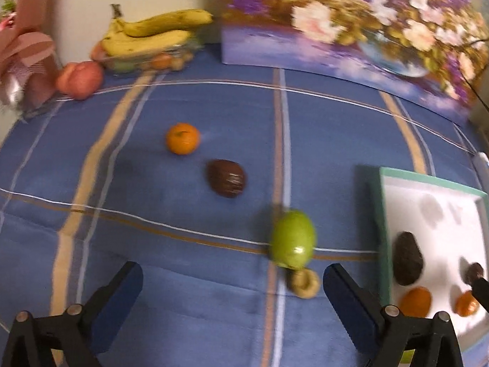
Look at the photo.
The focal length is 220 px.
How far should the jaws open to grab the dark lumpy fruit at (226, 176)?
approx. 3.5 cm
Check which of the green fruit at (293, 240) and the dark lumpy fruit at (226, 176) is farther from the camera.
the dark lumpy fruit
